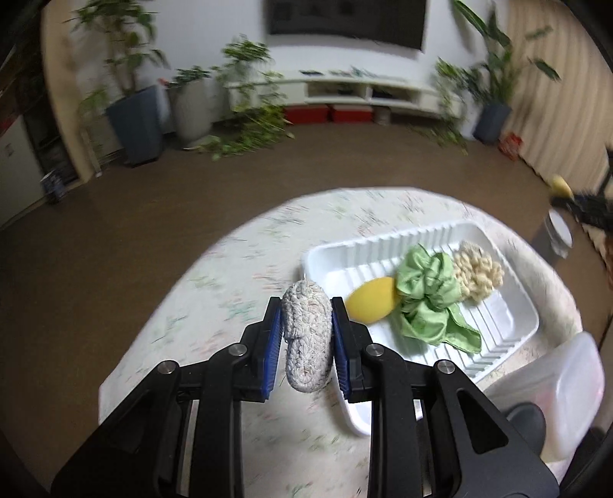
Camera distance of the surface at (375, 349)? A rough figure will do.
3 inches
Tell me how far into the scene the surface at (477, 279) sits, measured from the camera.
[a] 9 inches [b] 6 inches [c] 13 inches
[a]
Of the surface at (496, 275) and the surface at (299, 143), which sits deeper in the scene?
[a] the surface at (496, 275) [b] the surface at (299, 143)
[b]
